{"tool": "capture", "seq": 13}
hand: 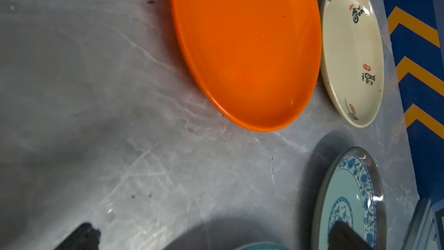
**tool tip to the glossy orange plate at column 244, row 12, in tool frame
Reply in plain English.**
To get to the glossy orange plate at column 244, row 12: 25 mm right, 46 mm up and 136 mm forward.

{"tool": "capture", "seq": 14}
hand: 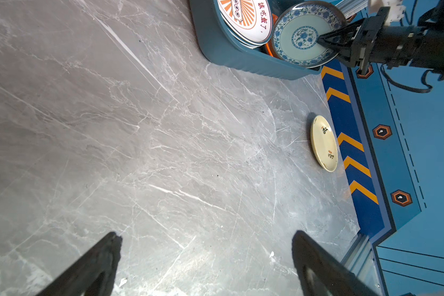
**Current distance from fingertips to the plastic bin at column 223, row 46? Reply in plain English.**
Estimated at 248 mm.

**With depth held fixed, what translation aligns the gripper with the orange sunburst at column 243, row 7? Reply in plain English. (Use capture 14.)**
Correction is 75 mm right and 146 mm up.

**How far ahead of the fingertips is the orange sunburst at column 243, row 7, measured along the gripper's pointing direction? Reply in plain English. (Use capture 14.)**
Looks like 349 mm.

